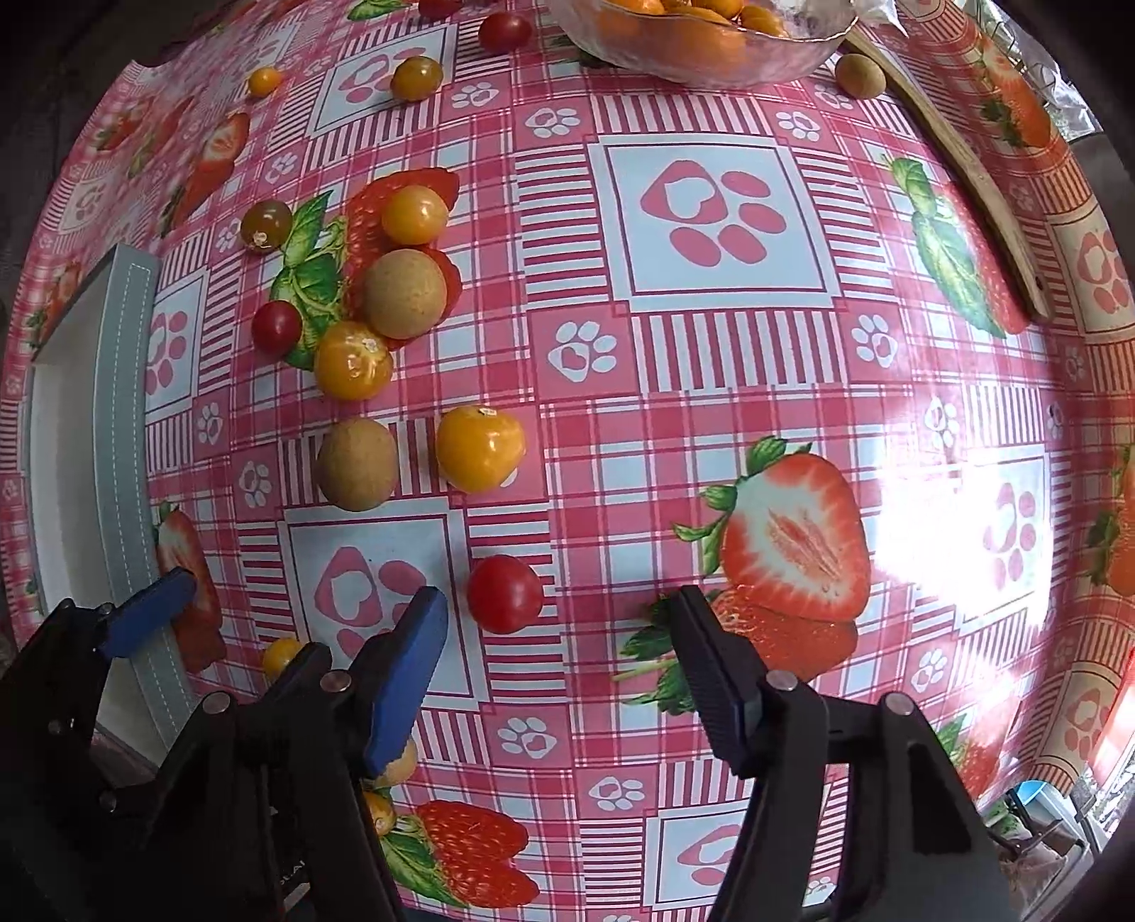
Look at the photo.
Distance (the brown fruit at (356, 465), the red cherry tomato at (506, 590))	5.3 cm.
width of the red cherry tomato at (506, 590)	2.1 cm.
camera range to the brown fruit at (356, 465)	11.1 cm.
